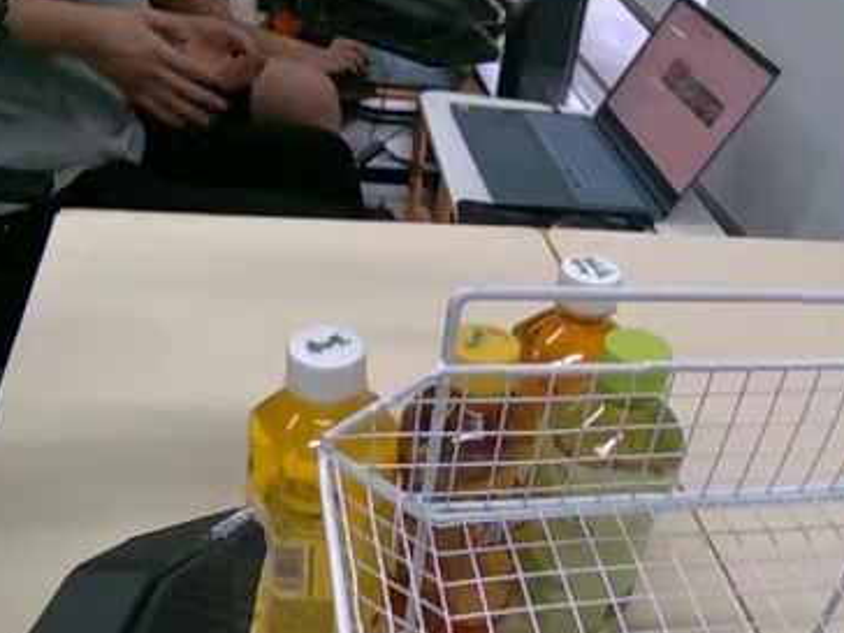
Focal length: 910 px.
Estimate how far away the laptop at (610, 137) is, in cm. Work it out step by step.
True span ≈ 35.8 cm
Opposite edges: (490, 194), (771, 62)
Apparent span = √((771 - 490)² + (194 - 62)²) = 310 px
Distance from the camera = focal length · true span / apparent span = 910 · 35.8 / 310 = 105.1 cm
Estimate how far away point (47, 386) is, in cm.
53.2
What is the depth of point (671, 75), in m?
1.170
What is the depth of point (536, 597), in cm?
41.7
